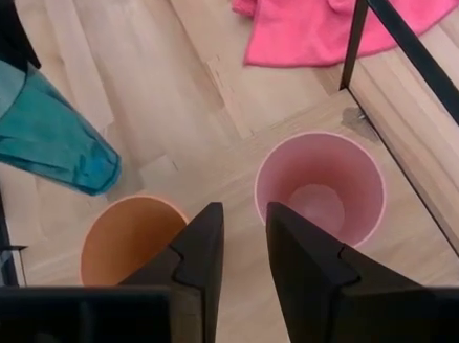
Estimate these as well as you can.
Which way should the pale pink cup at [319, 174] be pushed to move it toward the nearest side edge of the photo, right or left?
Right

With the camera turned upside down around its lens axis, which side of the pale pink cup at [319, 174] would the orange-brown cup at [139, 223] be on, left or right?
Right

